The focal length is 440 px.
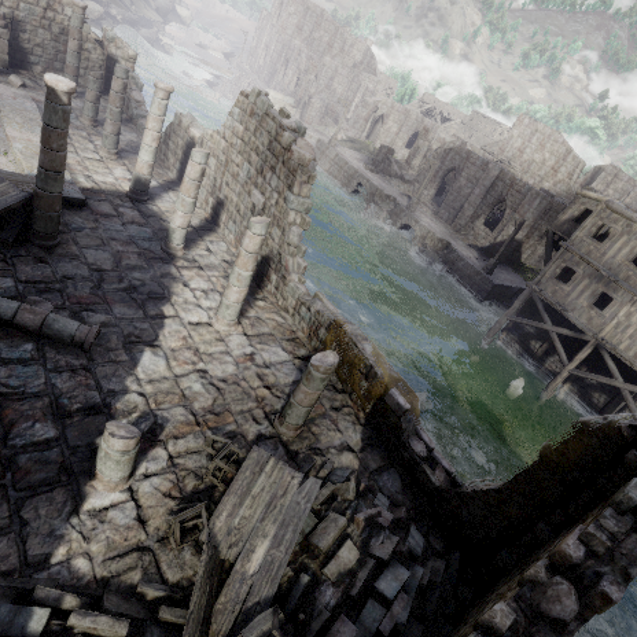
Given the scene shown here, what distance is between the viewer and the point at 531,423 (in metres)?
22.1

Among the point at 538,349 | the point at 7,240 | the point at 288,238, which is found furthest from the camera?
the point at 538,349

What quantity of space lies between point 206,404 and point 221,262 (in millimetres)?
6446

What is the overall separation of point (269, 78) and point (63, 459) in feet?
242

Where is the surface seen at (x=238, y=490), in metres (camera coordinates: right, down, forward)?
(-1.40, 3.03, 7.65)

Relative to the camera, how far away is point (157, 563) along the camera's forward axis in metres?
6.69

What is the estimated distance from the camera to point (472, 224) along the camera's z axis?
41.1m

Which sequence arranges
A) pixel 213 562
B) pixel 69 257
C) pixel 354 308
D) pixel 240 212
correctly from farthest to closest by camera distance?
pixel 354 308, pixel 240 212, pixel 69 257, pixel 213 562

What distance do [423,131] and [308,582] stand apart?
5311 centimetres

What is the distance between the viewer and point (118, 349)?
9.97 meters

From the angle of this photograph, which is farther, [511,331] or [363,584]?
[511,331]

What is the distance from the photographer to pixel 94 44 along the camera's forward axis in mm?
23491

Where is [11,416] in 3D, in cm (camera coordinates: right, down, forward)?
(-521, 168, 765)

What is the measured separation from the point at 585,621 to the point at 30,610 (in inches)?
268

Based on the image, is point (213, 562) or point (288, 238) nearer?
point (213, 562)

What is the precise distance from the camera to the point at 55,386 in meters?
8.49

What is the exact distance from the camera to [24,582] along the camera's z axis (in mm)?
5812

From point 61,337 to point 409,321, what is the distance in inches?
789

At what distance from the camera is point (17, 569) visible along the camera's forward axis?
593cm

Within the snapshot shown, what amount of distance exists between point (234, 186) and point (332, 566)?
1294 centimetres

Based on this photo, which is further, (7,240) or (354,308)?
(354,308)

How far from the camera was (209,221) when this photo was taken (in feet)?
55.7

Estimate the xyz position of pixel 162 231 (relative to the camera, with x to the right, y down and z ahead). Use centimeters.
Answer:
(-514, -288, 1494)
